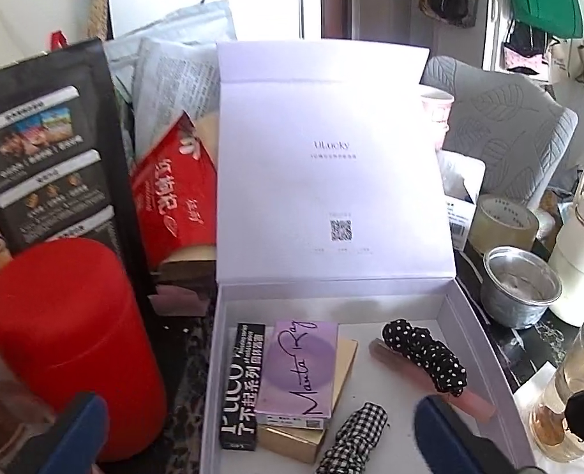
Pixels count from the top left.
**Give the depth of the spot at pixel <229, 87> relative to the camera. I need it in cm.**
Close to 40 centimetres.

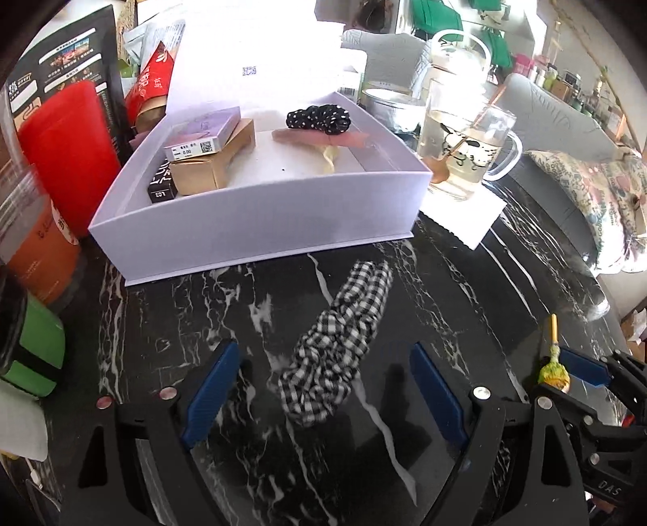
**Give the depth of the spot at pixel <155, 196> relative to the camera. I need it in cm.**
Close to 19 centimetres.

